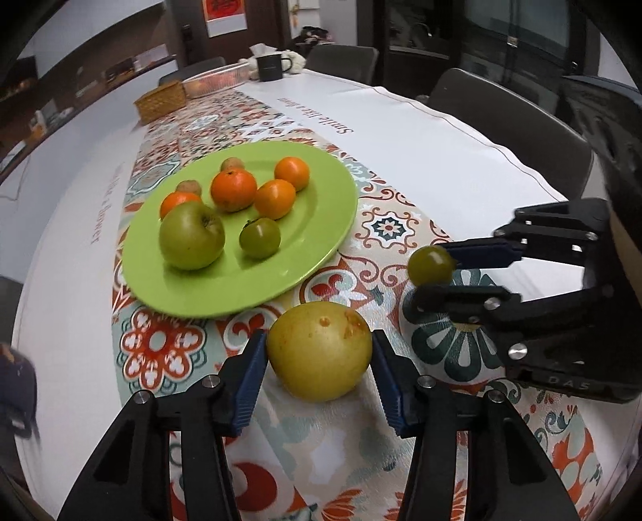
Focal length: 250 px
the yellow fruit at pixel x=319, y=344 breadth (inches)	1.8
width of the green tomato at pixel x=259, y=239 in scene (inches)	1.1
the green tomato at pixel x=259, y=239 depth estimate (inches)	6.3
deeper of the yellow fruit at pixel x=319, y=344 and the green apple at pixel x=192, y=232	green apple
